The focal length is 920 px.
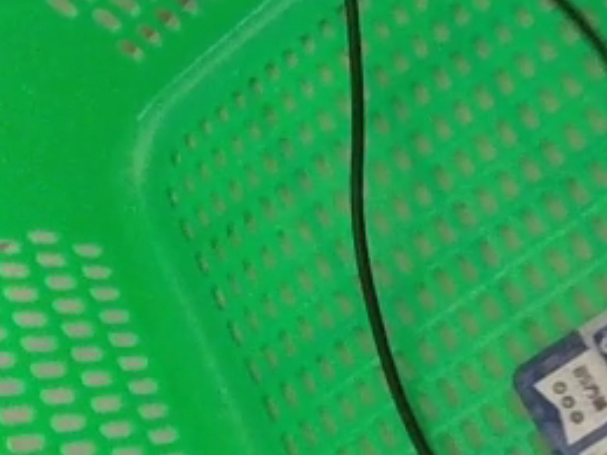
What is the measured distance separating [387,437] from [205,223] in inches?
3.19

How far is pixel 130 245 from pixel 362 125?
0.08 m

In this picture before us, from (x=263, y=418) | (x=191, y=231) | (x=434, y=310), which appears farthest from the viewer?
(x=191, y=231)

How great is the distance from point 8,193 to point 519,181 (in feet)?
0.44

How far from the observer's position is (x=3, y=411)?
219mm

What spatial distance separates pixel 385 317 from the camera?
0.764ft

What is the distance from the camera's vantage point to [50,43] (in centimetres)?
25.4

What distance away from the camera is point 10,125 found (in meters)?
0.26

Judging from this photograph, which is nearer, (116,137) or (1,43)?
(1,43)

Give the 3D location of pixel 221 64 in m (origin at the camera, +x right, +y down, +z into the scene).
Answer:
(-0.022, -0.046, 0.267)

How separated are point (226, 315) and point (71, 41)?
8.3 cm

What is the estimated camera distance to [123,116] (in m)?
0.27

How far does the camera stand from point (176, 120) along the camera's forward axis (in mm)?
273

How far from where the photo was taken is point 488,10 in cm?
23.2

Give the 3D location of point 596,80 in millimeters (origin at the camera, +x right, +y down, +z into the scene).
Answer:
(70, -35, 214)

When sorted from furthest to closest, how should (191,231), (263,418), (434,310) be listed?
(191,231) > (263,418) > (434,310)

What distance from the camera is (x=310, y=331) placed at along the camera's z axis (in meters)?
0.24

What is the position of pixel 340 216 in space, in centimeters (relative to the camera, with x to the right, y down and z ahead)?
(1.0, -0.3, 24.4)

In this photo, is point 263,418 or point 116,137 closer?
point 263,418

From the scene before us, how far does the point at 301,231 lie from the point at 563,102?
0.256 feet

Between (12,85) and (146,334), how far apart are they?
2.87 inches

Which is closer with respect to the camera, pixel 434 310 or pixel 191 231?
pixel 434 310

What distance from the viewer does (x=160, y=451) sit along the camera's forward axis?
23.8 cm
